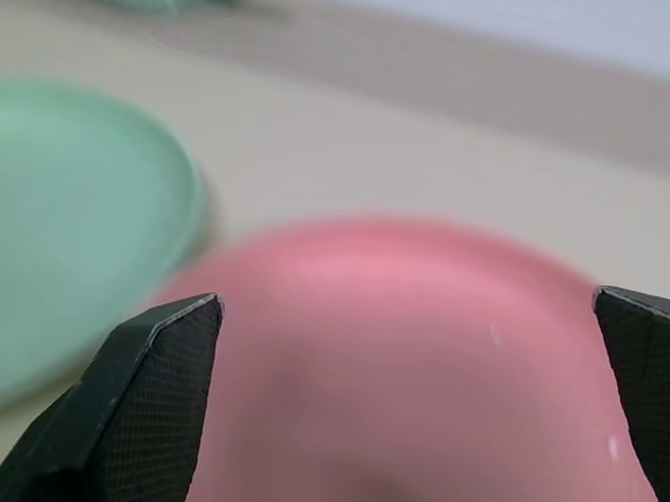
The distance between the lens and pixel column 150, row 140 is 25.2 centimeters.
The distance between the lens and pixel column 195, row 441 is 8.5 centimeters.
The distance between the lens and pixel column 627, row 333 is 8.7 centimeters.
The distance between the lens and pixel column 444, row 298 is 21.2 centimeters.
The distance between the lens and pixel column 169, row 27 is 42.9 centimeters.
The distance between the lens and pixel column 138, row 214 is 22.6 centimeters.
